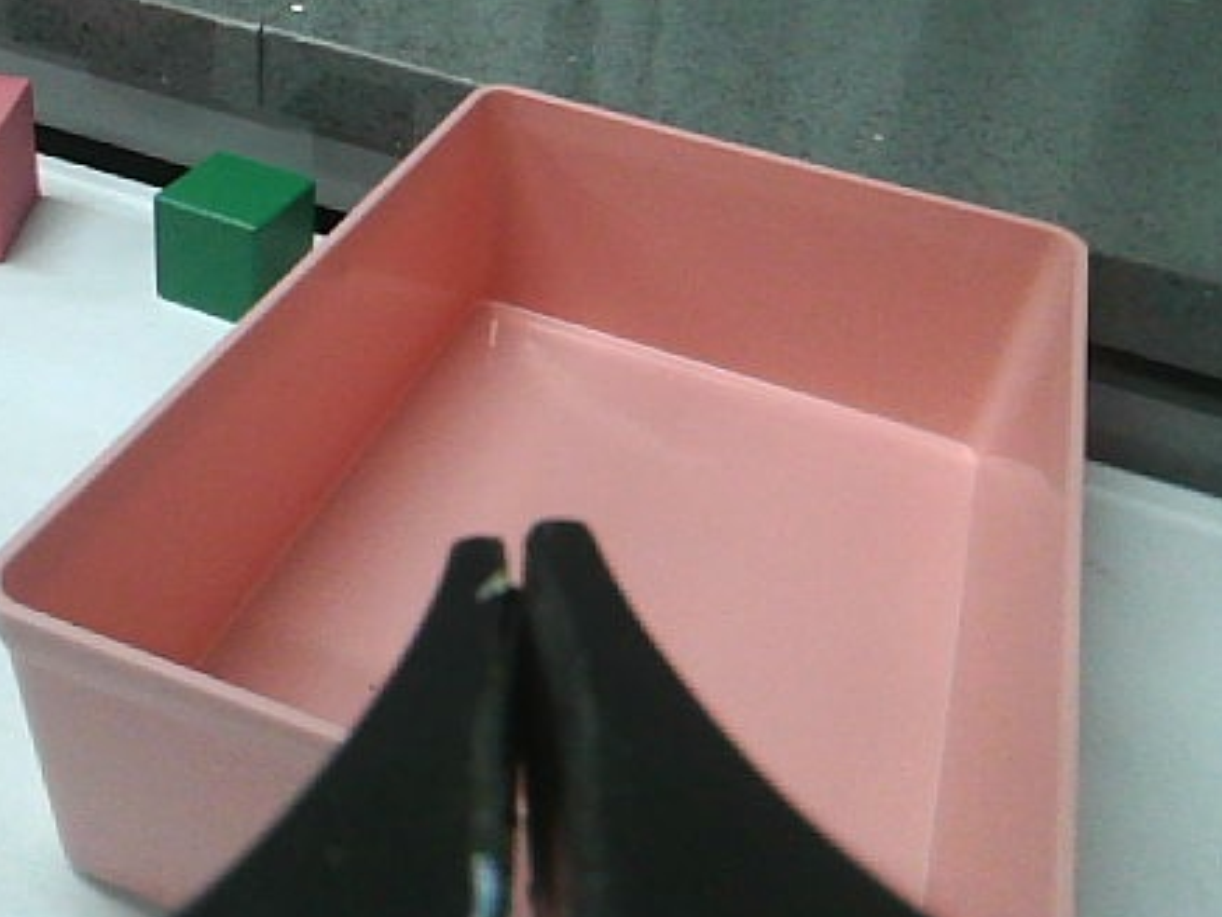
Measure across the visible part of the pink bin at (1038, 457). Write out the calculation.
True size: about 25.7 cm
Opposite edges: (80, 482), (1079, 545)
Size in the image = sqrt((1079 - 80)^2 + (545 - 482)^2) = 1001 px
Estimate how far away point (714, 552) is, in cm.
48.2
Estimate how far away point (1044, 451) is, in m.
0.431
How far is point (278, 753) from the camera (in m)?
0.287
